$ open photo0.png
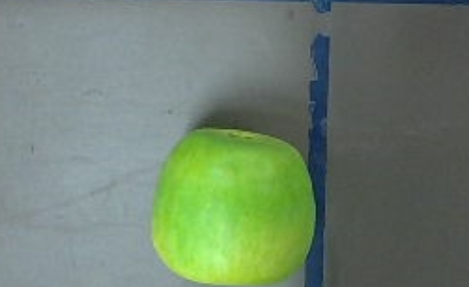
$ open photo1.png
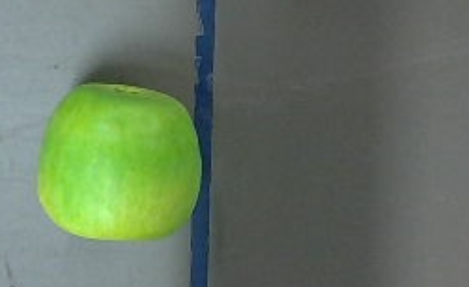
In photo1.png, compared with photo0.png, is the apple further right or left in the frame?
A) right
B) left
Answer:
B
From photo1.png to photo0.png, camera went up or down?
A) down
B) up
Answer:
B
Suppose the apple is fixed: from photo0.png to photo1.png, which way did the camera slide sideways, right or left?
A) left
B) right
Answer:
B
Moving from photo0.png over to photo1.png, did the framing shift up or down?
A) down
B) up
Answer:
A
